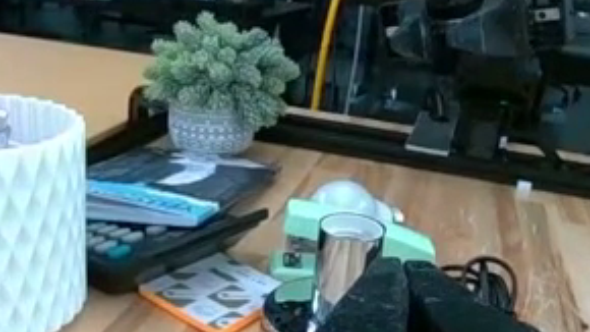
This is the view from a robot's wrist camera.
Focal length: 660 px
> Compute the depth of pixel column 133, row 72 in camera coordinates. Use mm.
1092
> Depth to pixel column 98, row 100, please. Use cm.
90.5
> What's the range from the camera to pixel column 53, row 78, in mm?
994
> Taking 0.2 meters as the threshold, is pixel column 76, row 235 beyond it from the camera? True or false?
True
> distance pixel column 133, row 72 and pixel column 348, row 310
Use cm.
105.9
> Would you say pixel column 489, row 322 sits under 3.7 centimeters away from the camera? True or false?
False
